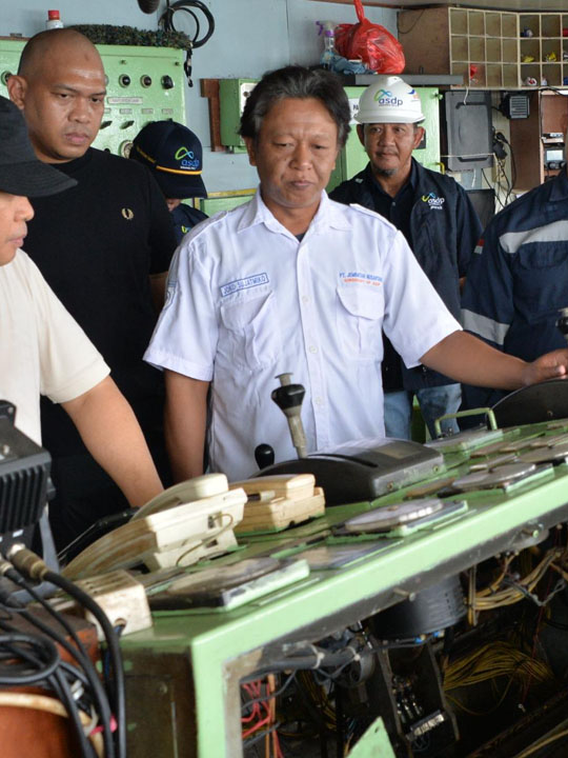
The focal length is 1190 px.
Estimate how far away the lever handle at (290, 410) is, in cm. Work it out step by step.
Opposite edges: (277, 378), (307, 448)
Physical span ~ 11.9 cm
Span in pixels = sqrt((307 - 277)**2 + (448 - 378)**2) = 76 px
Depth = focal length * physical span / span in pixels = 1190 * 11.9 / 76 = 186.3 cm
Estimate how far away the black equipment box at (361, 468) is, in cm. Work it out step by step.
Opposite edges: (255, 475), (444, 461)
Physical span ~ 27.7 cm
Span in pixels = sqrt((444 - 255)**2 + (475 - 461)**2) = 190 px
Depth = focal length * physical span / span in pixels = 1190 * 27.7 / 190 = 173.5 cm
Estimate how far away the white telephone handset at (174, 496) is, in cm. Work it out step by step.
Opposite edges: (133, 516), (229, 487)
Physical span ~ 12.8 cm
Span in pixels = sqrt((229 - 133)**2 + (516 - 487)**2) = 100 px
Depth = focal length * physical span / span in pixels = 1190 * 12.8 / 100 = 152.3 cm
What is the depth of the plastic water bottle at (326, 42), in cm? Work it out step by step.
Opposite edges: (328, 21), (329, 69)
Physical span ~ 27.8 cm
Span in pixels = sqrt((329 - 328)**2 + (69 - 21)**2) = 48 px
Depth = focal length * physical span / span in pixels = 1190 * 27.8 / 48 = 689.2 cm
